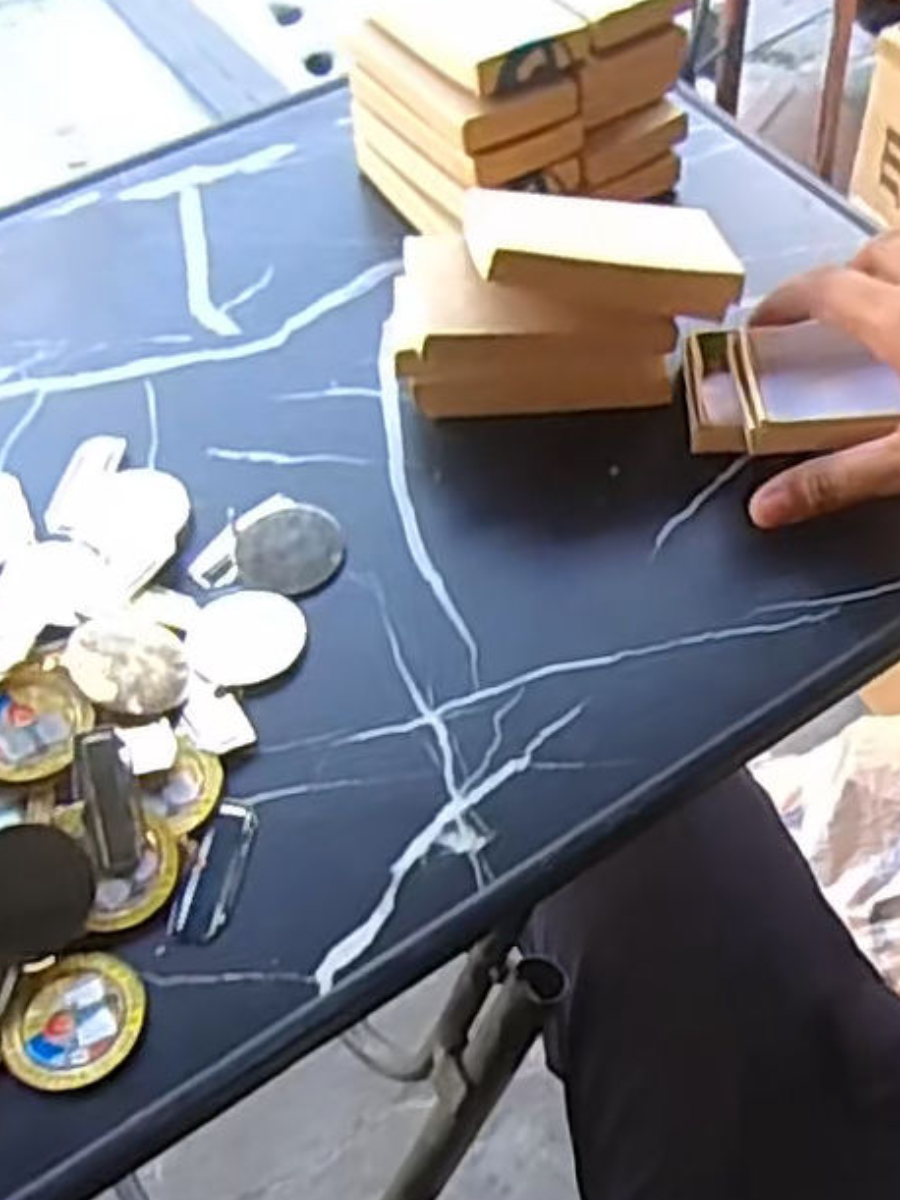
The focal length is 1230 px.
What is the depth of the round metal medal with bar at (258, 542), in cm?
42.5
